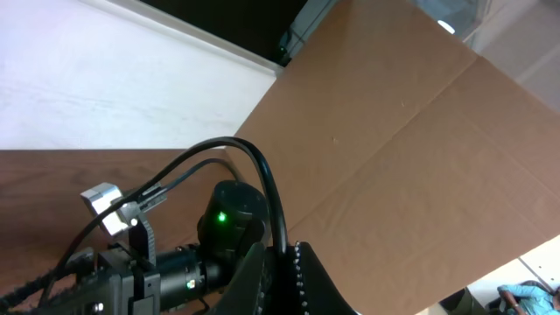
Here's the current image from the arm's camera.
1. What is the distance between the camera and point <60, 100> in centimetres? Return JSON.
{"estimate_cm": 56.0}
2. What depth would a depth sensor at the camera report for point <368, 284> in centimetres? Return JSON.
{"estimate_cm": 85.6}
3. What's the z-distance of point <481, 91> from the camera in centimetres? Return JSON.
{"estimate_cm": 66.2}
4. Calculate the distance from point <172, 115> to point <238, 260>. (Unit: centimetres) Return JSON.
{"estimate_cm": 61.6}
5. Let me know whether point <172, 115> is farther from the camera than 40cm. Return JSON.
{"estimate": true}
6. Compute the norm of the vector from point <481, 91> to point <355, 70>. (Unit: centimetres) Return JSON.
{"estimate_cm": 31.8}
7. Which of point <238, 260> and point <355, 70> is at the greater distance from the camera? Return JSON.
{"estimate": "point <355, 70>"}
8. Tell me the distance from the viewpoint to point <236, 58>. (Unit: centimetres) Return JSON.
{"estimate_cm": 78.2}
